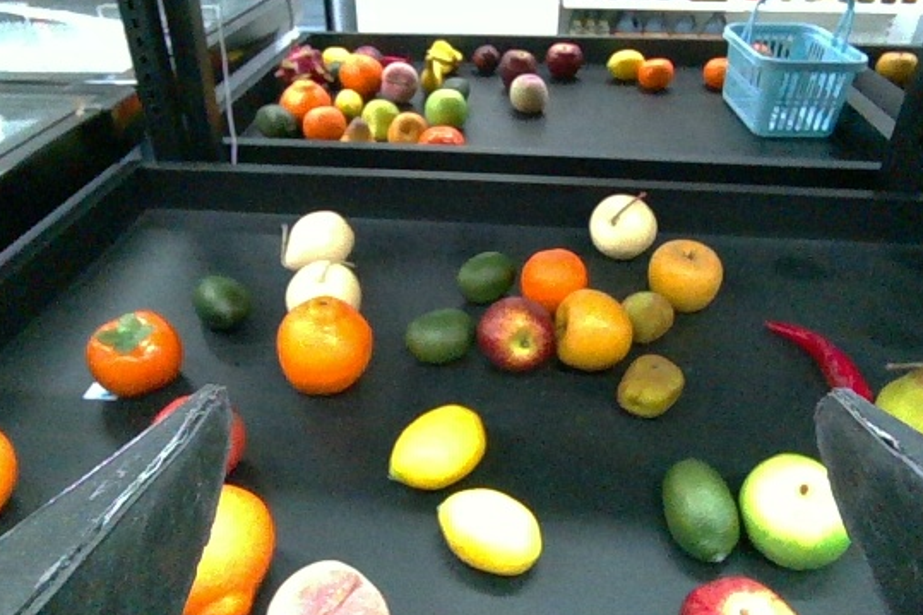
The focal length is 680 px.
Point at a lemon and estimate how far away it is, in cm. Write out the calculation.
Pixel: (440, 447)
Edges: (390, 472), (481, 426)
Apparent size = sqrt((481 - 390)**2 + (472 - 426)**2) = 102 px
Actual size ~ 9.1 cm
Depth = focal length * actual size / apparent size = 680 * 9.1 / 102 = 60.7 cm
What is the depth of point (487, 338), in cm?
72.7
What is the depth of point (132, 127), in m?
1.15
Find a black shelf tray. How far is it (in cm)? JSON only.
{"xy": [798, 259], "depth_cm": 92.8}
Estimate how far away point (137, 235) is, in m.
0.99
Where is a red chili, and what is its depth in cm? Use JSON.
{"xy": [841, 372], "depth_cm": 69.2}
